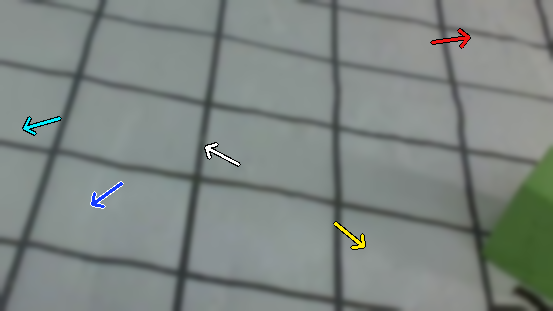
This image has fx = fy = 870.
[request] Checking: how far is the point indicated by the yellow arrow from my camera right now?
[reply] I'd estimate 28.6cm.
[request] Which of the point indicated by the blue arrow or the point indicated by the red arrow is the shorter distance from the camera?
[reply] I'd say the point indicated by the blue arrow.
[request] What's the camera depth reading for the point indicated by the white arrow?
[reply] The depth is 30.2cm.
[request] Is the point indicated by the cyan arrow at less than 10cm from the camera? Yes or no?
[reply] no
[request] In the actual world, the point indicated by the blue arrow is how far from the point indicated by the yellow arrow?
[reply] About 8.8cm apart.
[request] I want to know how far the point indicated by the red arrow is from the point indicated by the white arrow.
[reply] The distance is about 14.7cm.
